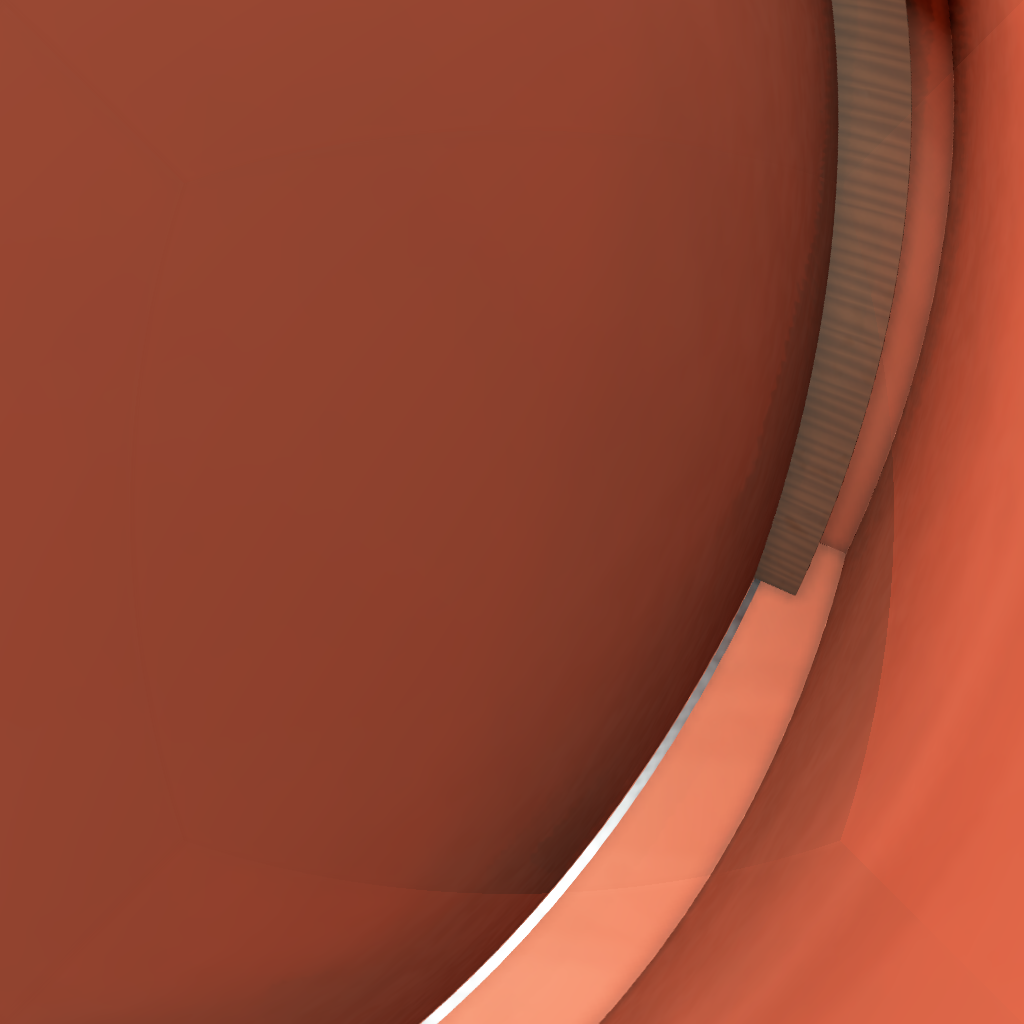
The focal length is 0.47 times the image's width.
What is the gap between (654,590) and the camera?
28.6 centimetres

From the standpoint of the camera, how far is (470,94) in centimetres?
6.7

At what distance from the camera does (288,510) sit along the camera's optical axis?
0.247 feet

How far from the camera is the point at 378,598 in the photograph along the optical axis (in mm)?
100

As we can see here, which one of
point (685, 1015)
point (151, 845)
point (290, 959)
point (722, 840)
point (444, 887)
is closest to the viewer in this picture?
point (151, 845)

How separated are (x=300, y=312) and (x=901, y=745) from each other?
1.395 ft

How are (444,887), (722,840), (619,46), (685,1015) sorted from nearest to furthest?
(619,46) → (444,887) → (685,1015) → (722,840)

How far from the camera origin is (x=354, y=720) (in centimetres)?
10.7

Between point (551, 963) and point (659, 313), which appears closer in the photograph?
point (659, 313)

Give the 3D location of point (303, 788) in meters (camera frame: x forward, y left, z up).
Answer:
(0.100, 0.052, -0.069)

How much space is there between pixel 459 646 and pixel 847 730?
517 mm

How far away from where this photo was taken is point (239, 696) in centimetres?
7.8

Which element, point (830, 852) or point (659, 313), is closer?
point (659, 313)

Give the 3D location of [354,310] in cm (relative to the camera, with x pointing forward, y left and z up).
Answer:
(7.1, 2.5, 3.2)

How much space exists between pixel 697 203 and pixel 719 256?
0.138ft

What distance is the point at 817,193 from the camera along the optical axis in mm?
380

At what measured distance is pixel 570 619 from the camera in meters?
0.19

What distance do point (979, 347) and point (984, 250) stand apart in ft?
0.46

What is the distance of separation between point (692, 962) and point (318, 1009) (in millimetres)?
443

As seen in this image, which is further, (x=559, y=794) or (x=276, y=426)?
(x=559, y=794)

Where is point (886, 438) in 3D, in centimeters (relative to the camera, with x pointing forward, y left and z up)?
(88.8, -87.0, 17.1)

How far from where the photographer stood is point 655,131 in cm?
11.5

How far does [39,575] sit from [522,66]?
4.87 inches
